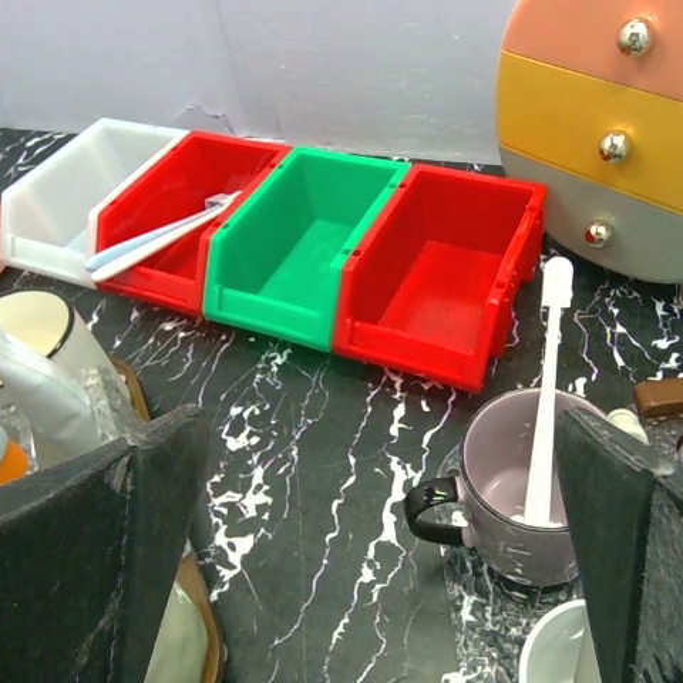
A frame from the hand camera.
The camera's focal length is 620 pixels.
What is the Euclidean distance from the gripper fingertips to the toothbrush seen at (558, 269)?
About 218 mm from the toothbrush seen at (558, 269).
Relative to the gripper, how far over to the left or right is the lilac mug seen at (524, 551)?
Maybe 67 mm right.
how far ahead of the gripper tips is the lilac mug seen at (524, 551) along its axis
Estimated 41 mm.
